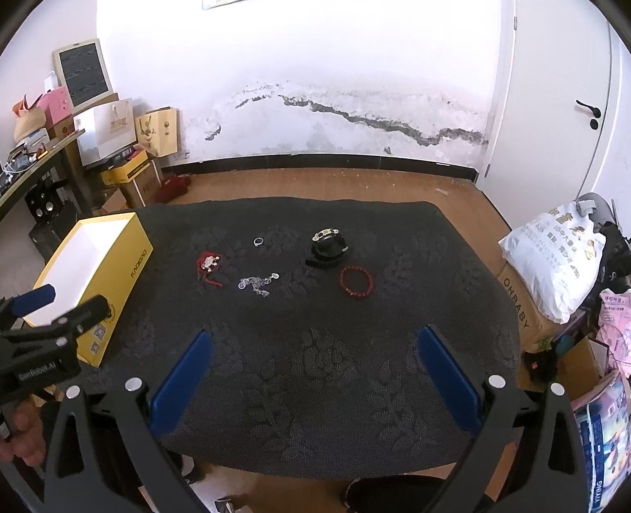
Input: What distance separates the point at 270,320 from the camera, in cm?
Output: 38 cm.
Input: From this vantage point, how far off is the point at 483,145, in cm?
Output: 144 cm.
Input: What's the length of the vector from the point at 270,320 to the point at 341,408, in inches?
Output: 7 in.
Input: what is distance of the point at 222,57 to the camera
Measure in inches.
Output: 44 in.
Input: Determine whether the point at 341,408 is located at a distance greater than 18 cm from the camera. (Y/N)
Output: Y.
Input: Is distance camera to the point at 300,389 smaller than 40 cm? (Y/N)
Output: Y.
